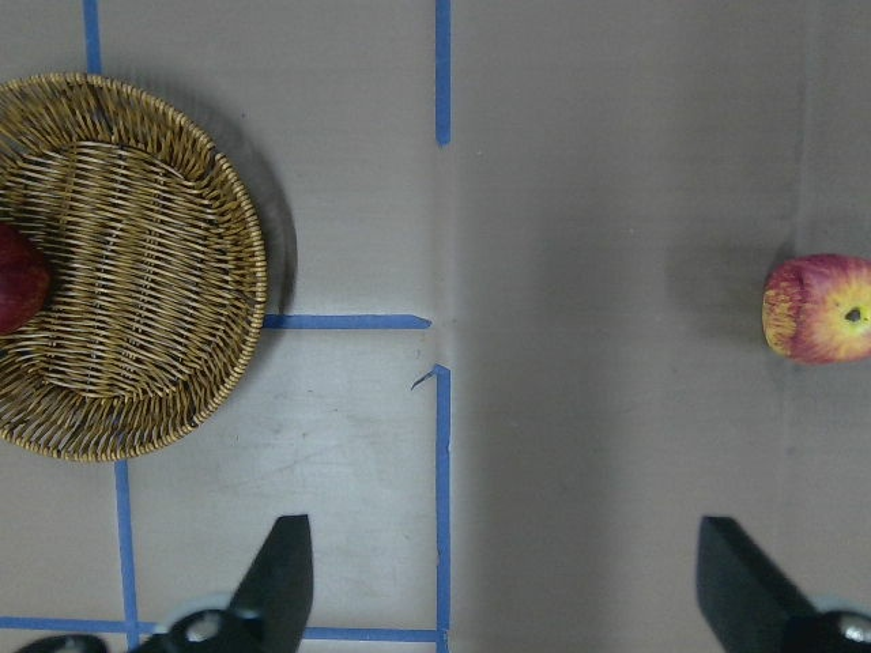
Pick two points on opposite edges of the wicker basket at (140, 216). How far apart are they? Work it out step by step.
Actual size: about 23.6 cm
Opposite edges: (133, 89), (133, 455)
Size in pixels = 455 - 89 = 366 px
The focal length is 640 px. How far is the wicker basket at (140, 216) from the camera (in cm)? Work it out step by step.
Depth = focal length * actual size / size in pixels = 640 * 23.6 / 366 = 41.3 cm
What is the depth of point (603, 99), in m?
0.412
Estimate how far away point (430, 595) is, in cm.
48.0
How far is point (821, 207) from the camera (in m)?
0.420
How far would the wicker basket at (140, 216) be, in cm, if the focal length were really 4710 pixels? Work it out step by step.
Depth = focal length * actual size / size in pixels = 4710 * 23.6 / 366 = 303.7 cm
